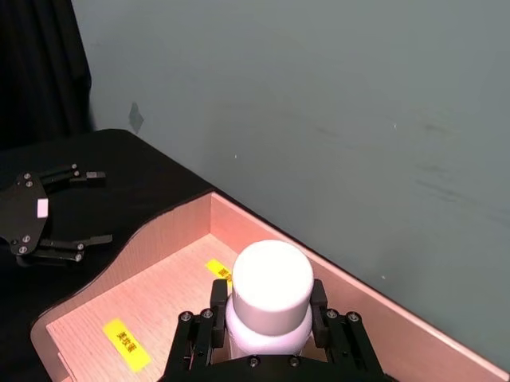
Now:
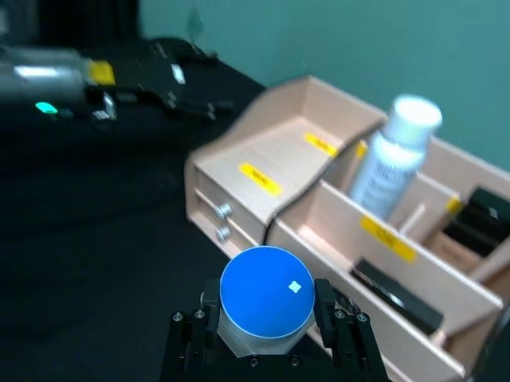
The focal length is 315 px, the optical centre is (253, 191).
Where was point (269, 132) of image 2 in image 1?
[164, 262]
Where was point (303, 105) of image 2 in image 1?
[210, 222]
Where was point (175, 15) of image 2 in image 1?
[119, 109]
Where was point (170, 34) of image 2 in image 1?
[116, 126]
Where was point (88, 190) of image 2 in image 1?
out of view
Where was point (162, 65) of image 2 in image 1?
[21, 199]
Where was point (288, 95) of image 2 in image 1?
[182, 218]
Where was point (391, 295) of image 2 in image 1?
out of view
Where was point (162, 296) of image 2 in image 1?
out of view
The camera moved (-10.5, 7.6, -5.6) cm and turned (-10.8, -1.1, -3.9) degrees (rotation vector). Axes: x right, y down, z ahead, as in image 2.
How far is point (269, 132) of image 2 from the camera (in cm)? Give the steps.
Match in image 1: (164, 262)
Lens distortion: small
With the camera's turn undone = (164, 262) rotated by (10.8, 1.1, 3.9) degrees = (170, 196)
Shift in x = 170 - 269 = -99 px
Pixels from centre = 170 - 253 = -83 px
Depth = (focal length * move right - pixels from centre * move ahead) / shift = (315 * (-10.5) - (-83) * (-5.6)) / (-99) = (-3307.5 - 464.8) / (-99) = -3772.3 / (-99) = 38.1 cm
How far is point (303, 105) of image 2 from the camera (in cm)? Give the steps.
Match in image 1: (210, 222)
Lens distortion: small
With the camera's turn undone = (210, 222) rotated by (10.8, 1.1, 3.9) degrees = (216, 160)
Shift in x = 216 - 303 = -87 px
Pixels from centre = 216 - 253 = -37 px
Depth = (focal length * move right - pixels from centre * move ahead) / shift = (315 * (-10.5) - (-37) * (-5.6)) / (-87) = (-3307.5 - 207.2) / (-87) = -3514.7 / (-87) = 40.4 cm
